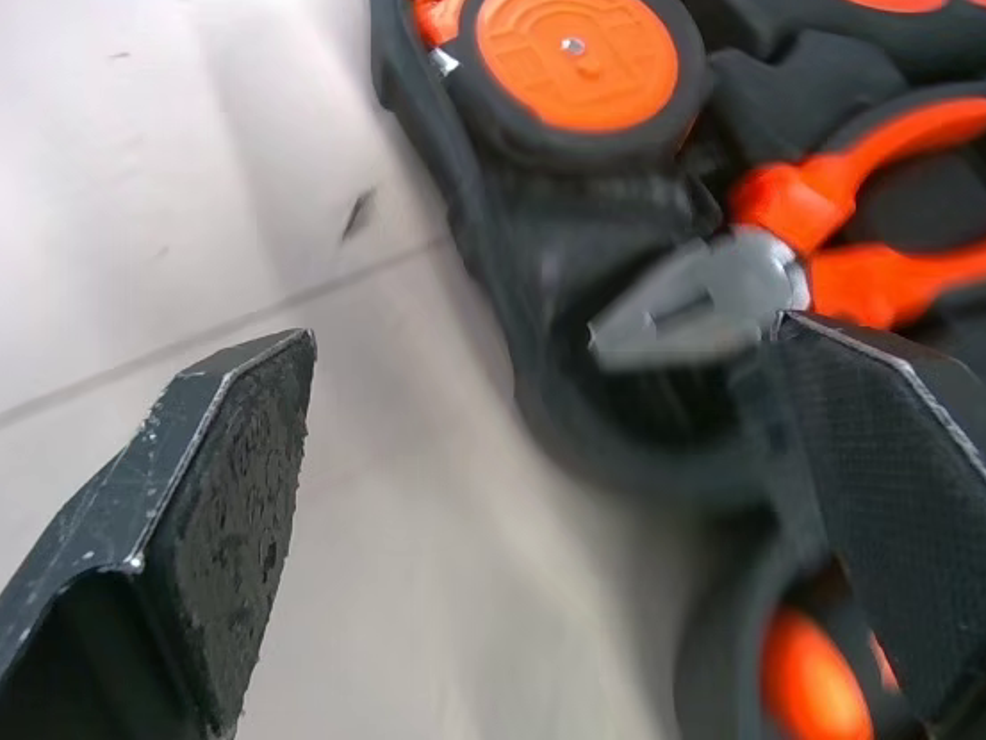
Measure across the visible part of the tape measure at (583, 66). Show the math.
True size ≈ 5.5 cm
Endpoints: (449, 91), (702, 45)
Size in the image = sqrt((702 - 449)^2 + (91 - 45)^2) = 257 px
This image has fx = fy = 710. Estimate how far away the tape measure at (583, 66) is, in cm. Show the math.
Distance = focal length * true size / size in the image = 710 * 5.5 / 257 = 15.2 cm
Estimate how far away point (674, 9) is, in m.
0.15
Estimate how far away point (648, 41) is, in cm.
14.8
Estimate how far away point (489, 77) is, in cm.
14.0
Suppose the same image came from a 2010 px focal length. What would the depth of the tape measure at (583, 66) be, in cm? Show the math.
Distance = focal length * true size / size in the image = 2010 * 5.5 / 257 = 43.0 cm
